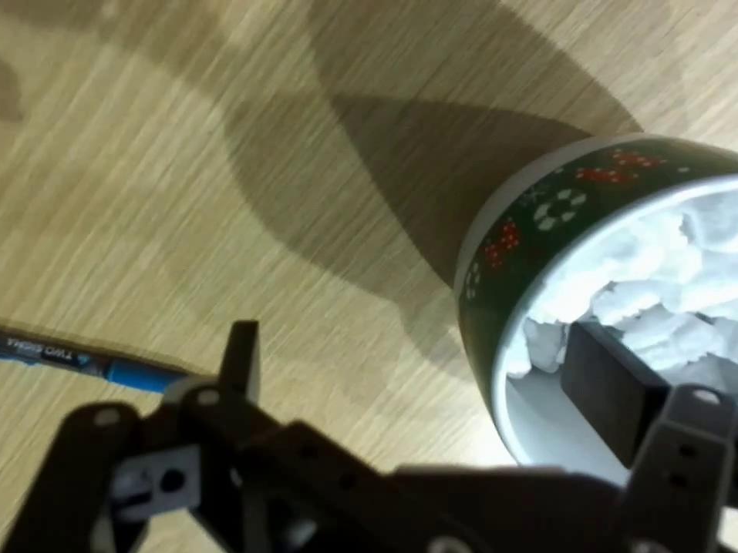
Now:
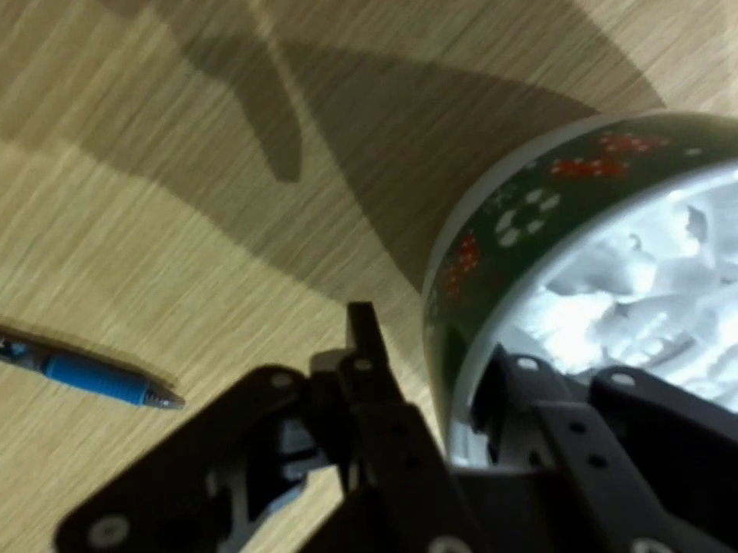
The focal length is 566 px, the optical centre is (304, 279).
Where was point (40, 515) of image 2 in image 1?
hidden
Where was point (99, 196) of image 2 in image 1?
[143, 231]
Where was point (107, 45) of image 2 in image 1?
[145, 113]
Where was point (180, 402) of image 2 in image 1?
hidden
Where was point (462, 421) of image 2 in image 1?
moved
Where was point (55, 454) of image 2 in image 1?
hidden
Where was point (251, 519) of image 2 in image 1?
on the gripper
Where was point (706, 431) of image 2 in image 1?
on the gripper
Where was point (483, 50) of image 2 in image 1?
[444, 96]
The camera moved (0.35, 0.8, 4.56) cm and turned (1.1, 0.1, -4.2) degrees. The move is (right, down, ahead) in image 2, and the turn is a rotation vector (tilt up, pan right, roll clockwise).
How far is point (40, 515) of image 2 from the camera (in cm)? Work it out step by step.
Same point in image 1: hidden, so can't triangulate
Estimated depth ≈ 26.5 cm
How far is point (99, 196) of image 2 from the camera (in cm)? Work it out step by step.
Same point in image 1: (143, 231)
Lens distortion: small
With the camera's turn undone = (143, 231) rotated by (-1.1, -0.1, 4.2) degrees = (146, 230)
Parallax in x = 146 - 99 = 47 px
Pixels from centre = 146 - 304 = -158 px
Depth = (focal length × move right - pixels from centre × move ahead) / parallax = (566 × 0.35 - (-158) × 4.56) / 47 = (198.1 - (-720.48)) / 47 = 918.58 / 47 = 19.5 cm
